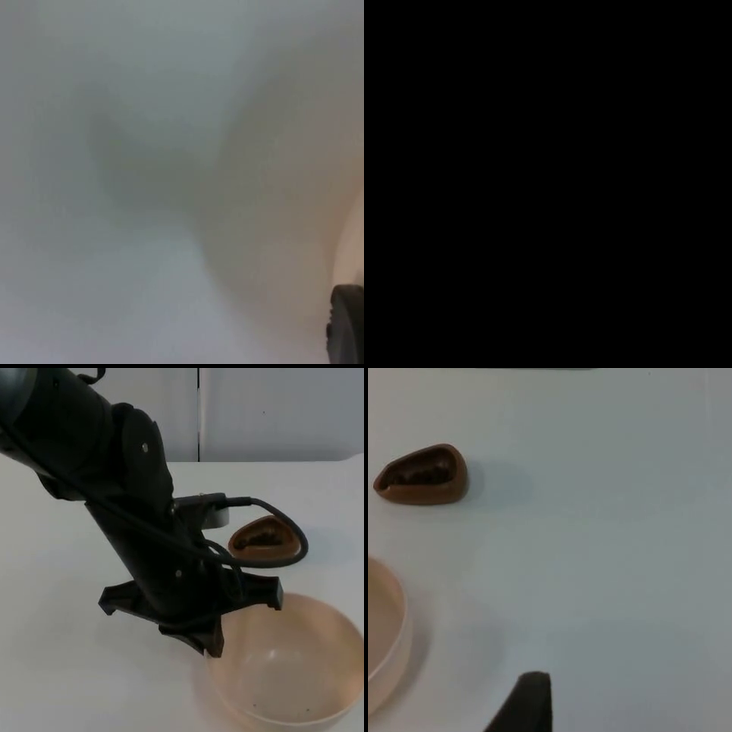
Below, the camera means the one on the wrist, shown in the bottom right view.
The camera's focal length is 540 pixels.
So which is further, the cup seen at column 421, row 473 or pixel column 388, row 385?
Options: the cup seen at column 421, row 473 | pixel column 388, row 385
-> pixel column 388, row 385
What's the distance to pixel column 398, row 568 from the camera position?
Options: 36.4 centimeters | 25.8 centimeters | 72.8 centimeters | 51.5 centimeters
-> 51.5 centimeters
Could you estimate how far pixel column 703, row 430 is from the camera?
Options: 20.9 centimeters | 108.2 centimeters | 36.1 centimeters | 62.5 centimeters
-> 62.5 centimeters
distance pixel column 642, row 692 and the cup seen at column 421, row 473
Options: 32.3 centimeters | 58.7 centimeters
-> 32.3 centimeters
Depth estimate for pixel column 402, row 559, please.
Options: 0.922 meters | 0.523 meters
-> 0.523 meters
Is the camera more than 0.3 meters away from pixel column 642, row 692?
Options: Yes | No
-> Yes
